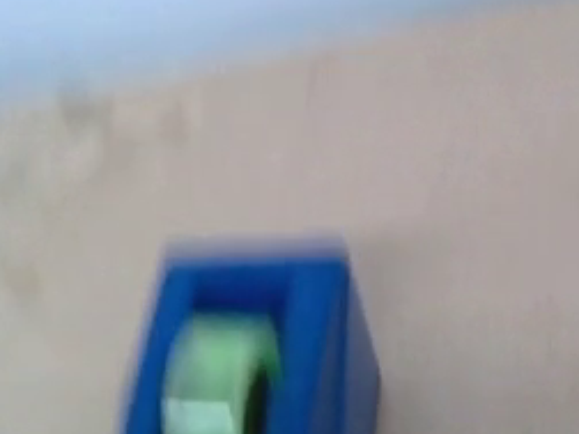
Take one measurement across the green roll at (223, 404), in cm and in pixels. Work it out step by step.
Physical size ≈ 2.6 cm
Endpoints: (164, 395), (264, 411)
Size in pixels = √((264 − 164)² + (411 − 395)²) = 101 px
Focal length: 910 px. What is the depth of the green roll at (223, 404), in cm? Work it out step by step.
Depth = focal length × physical size ÷ size in pixels = 910 × 2.6 ÷ 101 = 23.4 cm
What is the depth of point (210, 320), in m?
0.27
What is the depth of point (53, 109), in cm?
46.1
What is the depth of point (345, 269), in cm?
26.9
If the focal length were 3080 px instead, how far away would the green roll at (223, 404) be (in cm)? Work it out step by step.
Depth = focal length × physical size ÷ size in pixels = 3080 × 2.6 ÷ 101 = 79.3 cm
